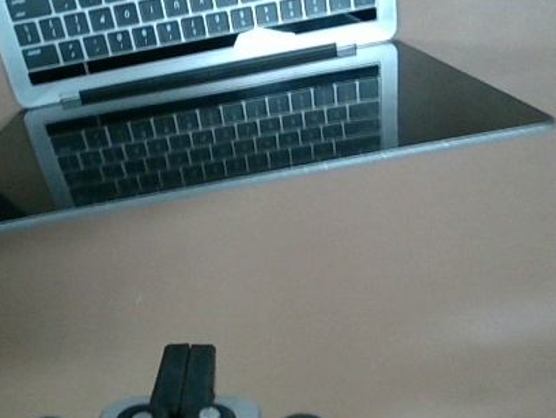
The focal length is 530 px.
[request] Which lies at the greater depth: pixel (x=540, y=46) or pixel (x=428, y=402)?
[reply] pixel (x=428, y=402)
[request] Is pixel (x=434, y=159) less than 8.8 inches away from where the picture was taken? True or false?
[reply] False
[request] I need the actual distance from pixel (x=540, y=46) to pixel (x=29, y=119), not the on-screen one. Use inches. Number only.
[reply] 16.2
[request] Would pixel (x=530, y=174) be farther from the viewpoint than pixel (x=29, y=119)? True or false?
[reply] True
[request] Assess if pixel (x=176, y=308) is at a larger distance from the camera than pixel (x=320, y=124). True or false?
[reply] True
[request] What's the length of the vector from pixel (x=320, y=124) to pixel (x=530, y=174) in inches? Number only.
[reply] 11.4
